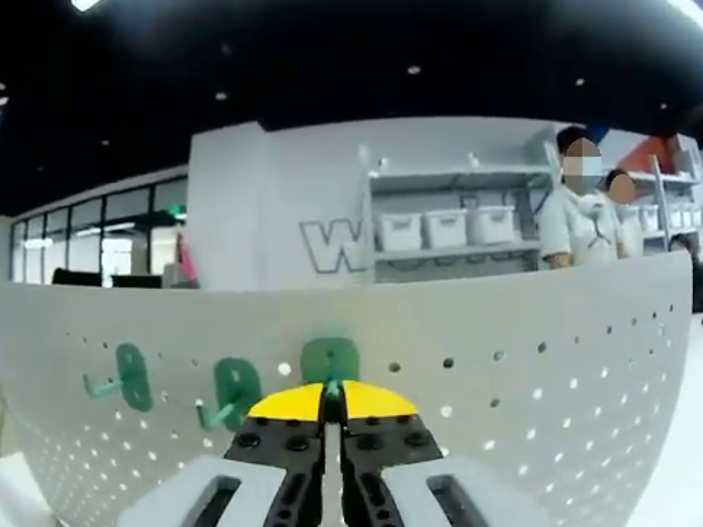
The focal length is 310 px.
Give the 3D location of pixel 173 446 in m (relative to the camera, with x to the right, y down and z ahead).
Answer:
(-0.107, 0.118, 0.144)

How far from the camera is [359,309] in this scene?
13.9 centimetres

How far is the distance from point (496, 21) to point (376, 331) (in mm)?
2446

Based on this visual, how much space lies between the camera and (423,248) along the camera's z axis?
2.078 meters

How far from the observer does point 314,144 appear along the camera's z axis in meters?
2.787

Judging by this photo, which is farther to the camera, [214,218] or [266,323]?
[214,218]

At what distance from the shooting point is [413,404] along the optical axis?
13.6 cm

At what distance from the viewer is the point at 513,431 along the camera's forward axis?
0.132 m

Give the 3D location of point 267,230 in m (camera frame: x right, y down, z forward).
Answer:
(-0.771, -0.305, 2.767)

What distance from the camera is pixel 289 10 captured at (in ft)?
4.903

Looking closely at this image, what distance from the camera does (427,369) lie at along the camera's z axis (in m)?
0.136

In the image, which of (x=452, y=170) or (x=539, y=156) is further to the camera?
(x=539, y=156)

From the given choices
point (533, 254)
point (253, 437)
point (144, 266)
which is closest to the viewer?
point (253, 437)

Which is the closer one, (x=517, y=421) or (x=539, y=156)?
(x=517, y=421)

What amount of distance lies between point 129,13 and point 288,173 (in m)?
2.053

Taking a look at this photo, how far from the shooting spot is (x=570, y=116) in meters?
2.504

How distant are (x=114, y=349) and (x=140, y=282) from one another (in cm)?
364.2

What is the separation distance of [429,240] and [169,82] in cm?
249.0

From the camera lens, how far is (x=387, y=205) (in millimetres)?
2572

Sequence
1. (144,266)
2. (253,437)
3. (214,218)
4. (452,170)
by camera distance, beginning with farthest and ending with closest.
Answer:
(144,266) > (214,218) > (452,170) > (253,437)

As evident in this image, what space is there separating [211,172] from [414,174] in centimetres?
191.9

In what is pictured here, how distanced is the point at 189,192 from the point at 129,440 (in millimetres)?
3013

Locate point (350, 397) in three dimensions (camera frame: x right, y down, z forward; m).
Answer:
(0.000, 0.047, 0.101)
